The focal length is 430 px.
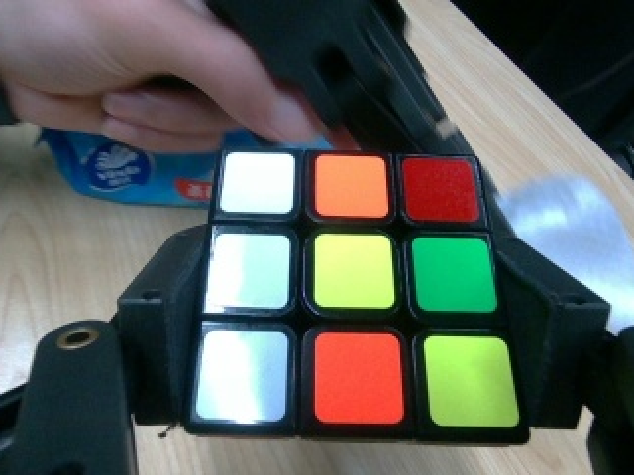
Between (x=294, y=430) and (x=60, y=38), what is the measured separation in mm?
128

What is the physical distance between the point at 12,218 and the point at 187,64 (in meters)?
0.159

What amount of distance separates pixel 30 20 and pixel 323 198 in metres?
0.109

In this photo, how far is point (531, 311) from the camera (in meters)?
0.072

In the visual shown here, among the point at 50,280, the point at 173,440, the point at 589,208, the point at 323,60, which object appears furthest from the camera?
the point at 50,280

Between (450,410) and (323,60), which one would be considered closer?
(450,410)

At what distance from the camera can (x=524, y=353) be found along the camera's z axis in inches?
2.92

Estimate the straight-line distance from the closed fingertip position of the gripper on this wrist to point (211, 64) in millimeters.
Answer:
64

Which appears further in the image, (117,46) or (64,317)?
(64,317)

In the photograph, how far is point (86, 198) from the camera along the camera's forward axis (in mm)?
234

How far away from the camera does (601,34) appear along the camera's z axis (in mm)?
1166

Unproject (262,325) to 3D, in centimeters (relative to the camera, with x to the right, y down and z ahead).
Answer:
(-1.0, 1.6, 7.8)

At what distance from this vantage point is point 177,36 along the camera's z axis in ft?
0.383

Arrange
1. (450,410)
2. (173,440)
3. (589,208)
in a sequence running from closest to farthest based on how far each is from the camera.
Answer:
(450,410), (589,208), (173,440)

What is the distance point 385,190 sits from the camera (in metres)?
0.090

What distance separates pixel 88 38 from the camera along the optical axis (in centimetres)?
12.2

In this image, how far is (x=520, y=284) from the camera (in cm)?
7.6

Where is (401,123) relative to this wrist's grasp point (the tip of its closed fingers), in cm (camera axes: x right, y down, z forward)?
(1.9, -3.8, 0.6)

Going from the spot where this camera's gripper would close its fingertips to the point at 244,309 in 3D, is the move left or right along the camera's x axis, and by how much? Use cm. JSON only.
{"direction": "left", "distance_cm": 1.7}

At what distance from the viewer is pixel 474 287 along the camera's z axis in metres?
0.081

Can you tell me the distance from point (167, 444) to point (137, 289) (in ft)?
0.443

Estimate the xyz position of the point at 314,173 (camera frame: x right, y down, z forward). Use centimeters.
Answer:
(-0.1, -1.4, 9.1)

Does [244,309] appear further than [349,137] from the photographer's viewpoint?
No

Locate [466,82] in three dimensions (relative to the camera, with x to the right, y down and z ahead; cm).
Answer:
(14.6, -15.2, 42.7)

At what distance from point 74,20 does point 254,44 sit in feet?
0.182

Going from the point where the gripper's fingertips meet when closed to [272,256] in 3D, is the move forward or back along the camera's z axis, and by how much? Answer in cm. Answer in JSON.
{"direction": "back", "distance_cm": 2.8}

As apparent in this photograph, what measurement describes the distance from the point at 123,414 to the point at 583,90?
5.097 ft
